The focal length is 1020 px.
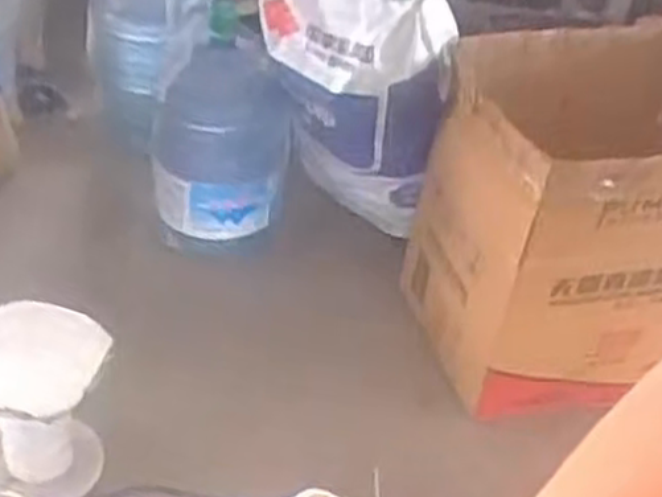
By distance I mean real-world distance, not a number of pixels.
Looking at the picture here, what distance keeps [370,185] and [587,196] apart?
0.552 m

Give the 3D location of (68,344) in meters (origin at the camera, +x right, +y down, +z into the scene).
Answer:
(-0.368, 0.134, 1.396)

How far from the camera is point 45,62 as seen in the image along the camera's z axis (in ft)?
7.510

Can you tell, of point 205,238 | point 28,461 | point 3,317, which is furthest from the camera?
point 205,238

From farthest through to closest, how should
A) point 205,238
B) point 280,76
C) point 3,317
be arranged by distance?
point 205,238, point 280,76, point 3,317

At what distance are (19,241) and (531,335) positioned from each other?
95.6 centimetres

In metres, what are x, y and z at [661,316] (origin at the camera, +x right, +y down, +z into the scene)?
(0.534, 0.111, 1.696)

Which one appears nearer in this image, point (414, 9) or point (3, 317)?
point (3, 317)

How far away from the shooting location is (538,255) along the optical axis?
149.2 centimetres

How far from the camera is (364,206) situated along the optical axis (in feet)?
6.518

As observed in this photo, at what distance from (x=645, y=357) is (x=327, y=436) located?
675mm

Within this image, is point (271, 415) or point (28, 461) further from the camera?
point (271, 415)

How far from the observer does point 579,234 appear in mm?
1476

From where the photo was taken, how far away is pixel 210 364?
2006 mm

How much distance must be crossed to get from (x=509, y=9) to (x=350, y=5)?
1068 mm

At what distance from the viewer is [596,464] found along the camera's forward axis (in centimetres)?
39.3

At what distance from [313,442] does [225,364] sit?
261mm

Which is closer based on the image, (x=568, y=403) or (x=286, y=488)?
(x=568, y=403)

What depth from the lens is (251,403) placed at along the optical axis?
2050 millimetres

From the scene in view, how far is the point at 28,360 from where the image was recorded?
1369 millimetres

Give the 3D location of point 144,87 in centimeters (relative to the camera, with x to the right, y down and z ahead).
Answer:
(-34.5, -29.7, 186.9)

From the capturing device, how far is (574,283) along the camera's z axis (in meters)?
1.560

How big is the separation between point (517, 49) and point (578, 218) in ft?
1.025
